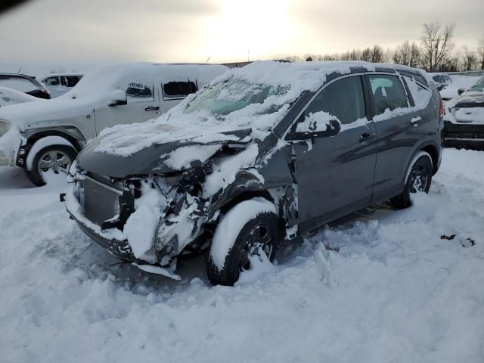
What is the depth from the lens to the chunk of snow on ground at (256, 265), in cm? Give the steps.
Opposite edges: (233, 285), (277, 265)
Physical size across the line of sight: about 39.3 cm
Apparent size = sqrt((277 - 233)^2 + (285 - 265)^2) = 48 px
Focal length: about 380 px
Distance = focal length * physical size / apparent size = 380 * 39.3 / 48 = 311.1 cm
